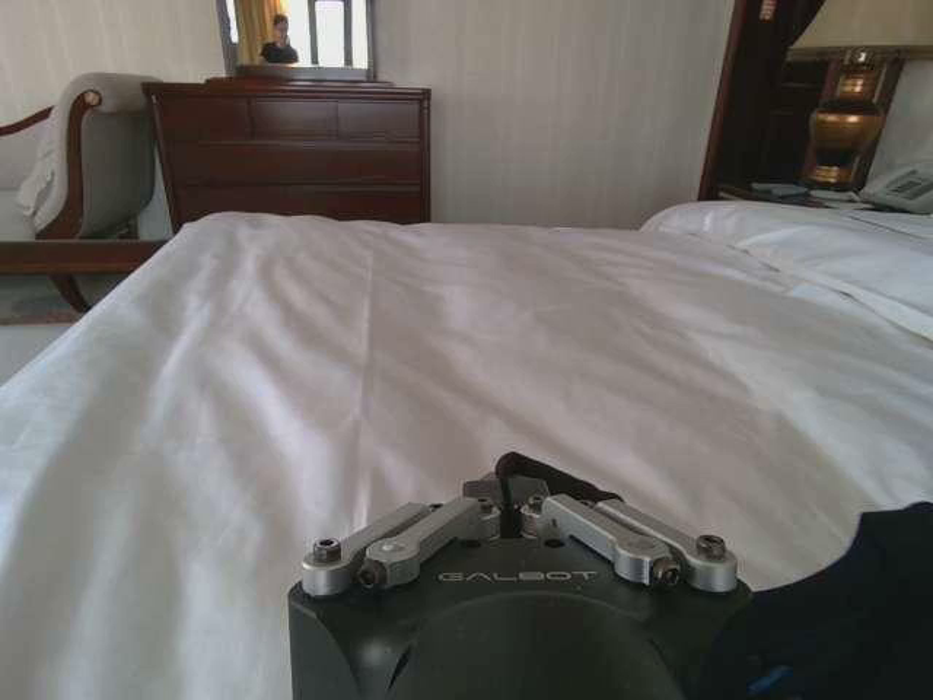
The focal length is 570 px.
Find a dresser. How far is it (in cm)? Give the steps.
Pixel: (248, 145)
Edge pixels: (160, 155), (428, 147)
Span in the image = sqrt((428 - 160)^2 + (155 - 147)^2) = 268 px
True span: about 114.1 cm
Distance from the camera = focal length * true span / span in the image = 570 * 114.1 / 268 = 242.7 cm
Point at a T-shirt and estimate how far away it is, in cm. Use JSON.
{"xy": [277, 54], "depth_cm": 271.7}
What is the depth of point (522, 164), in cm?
310.1
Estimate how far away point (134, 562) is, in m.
0.34
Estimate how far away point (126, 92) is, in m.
2.21
